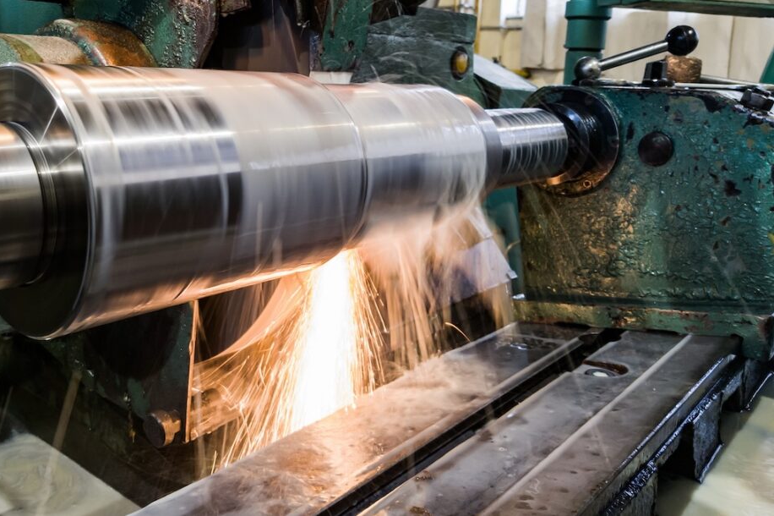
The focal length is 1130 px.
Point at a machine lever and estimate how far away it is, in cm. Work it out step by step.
Location: (668, 44)
Endpoints: (575, 73), (697, 35)
Size in pixels = √((697 - 575)² + (73 - 35)²) = 128 px
Real size ≈ 17.0 cm
Distance from the camera = focal length × real size / size in pixels = 1130 × 17.0 / 128 = 150.1 cm
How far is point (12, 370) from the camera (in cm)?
148.4
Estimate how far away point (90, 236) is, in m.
0.86
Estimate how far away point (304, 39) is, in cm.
117.6
